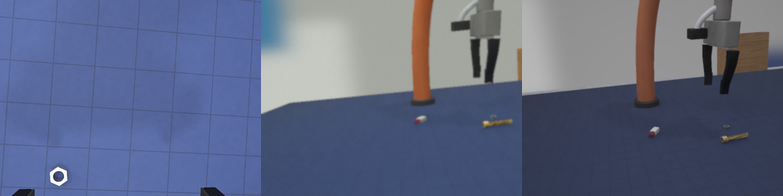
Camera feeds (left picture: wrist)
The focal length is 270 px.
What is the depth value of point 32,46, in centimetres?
21.3
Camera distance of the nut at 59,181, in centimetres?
21.0
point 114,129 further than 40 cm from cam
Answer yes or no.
no
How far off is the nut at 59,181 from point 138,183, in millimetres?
64
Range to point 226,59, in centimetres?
23.2
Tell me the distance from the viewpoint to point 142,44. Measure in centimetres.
22.4
